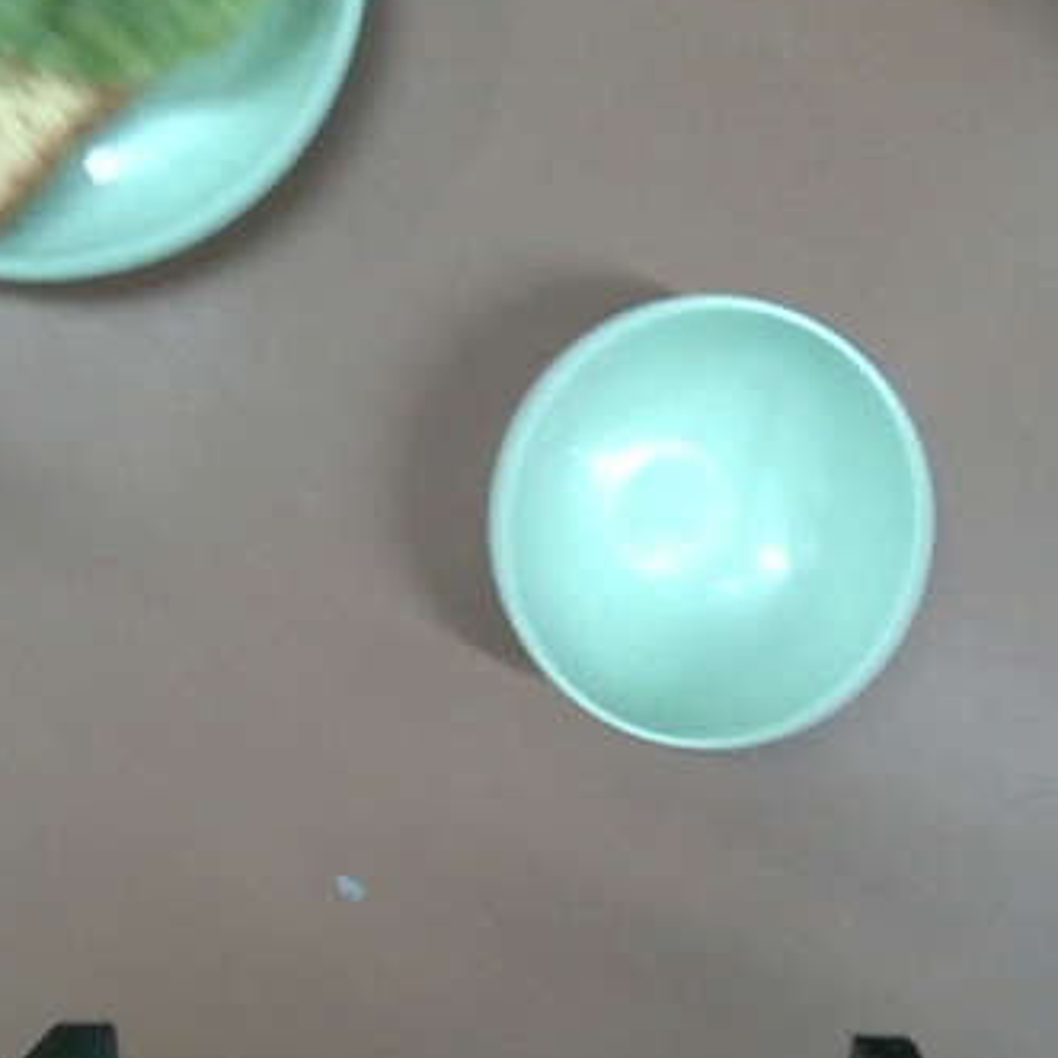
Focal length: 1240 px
camera to the green bowl distance pls
Reply in plain English.
0.413 m, roughly.
Quick one: is the green bowl under 0.25 m wide? Yes or no?
yes
